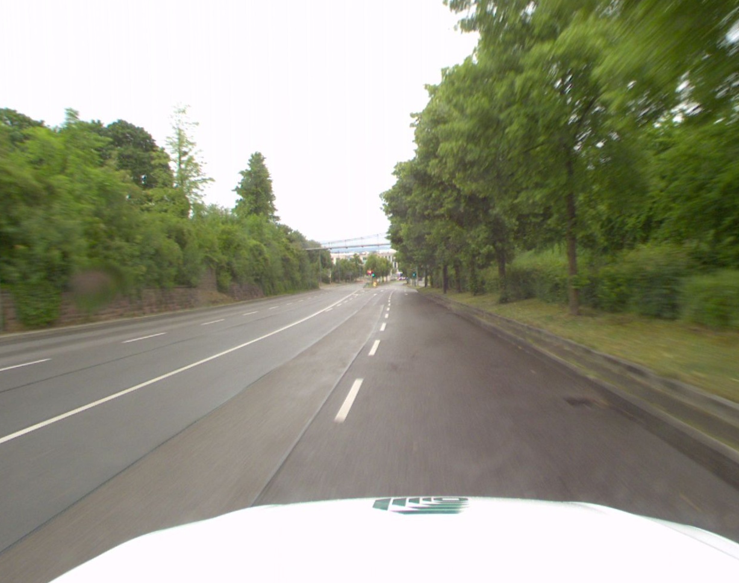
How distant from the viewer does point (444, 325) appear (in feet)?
63.4

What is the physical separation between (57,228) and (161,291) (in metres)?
9.18

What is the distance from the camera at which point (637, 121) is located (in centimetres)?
817

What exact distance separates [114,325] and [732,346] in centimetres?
2035

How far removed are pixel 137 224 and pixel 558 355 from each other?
85.8ft

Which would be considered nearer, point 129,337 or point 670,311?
point 670,311

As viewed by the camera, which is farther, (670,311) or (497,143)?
(497,143)

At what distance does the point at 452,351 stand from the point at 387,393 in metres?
4.38

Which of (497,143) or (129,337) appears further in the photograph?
(129,337)

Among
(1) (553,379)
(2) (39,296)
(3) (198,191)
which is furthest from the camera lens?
(3) (198,191)

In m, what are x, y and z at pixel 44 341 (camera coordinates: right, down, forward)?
(-8.71, 1.31, 16.58)

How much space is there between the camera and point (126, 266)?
83.0ft

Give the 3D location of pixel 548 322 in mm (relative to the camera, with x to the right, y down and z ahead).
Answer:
(4353, 734, 13730)

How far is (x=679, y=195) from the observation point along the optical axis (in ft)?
49.2

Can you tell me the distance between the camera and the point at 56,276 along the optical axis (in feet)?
64.9

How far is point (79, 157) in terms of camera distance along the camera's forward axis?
84.0 feet

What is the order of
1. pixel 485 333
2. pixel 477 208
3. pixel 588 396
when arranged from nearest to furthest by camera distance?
pixel 588 396 → pixel 485 333 → pixel 477 208

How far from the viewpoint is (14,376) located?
10.3 meters

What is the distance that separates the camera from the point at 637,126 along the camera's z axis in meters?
8.22

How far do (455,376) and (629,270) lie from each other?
5.04 m

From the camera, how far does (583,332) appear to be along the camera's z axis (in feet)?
37.0

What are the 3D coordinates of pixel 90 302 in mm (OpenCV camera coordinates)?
(-9950, 383, 21930)

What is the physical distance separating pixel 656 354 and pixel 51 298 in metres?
18.1
